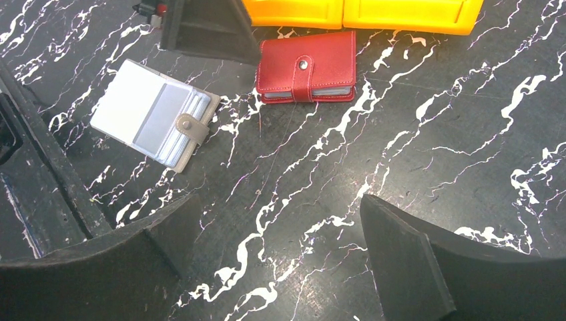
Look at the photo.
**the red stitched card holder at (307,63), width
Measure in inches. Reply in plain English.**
The breadth of the red stitched card holder at (307,63) is about 2.8 inches.

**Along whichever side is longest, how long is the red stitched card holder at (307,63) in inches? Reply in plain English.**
Tip to tip, the red stitched card holder at (307,63) measures about 4.0 inches.

